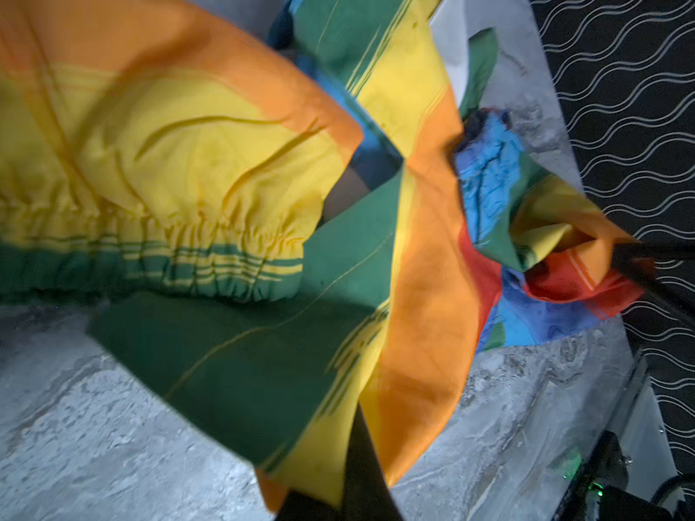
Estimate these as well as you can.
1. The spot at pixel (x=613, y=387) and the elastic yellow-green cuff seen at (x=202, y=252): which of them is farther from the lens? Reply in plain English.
Farther: the spot at pixel (x=613, y=387)
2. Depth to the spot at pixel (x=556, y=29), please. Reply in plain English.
Looks like 48.8 cm.
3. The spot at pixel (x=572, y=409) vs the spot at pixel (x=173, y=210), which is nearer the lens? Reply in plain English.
The spot at pixel (x=173, y=210) is nearer the lens.
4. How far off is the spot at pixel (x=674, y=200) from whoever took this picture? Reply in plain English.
Its depth is about 44.0 cm.
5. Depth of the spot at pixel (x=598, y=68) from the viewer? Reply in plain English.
It's roughly 46.1 cm from the lens.
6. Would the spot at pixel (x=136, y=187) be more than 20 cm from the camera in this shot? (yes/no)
No
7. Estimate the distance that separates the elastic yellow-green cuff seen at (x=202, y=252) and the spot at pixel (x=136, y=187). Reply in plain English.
About 3.1 cm apart.
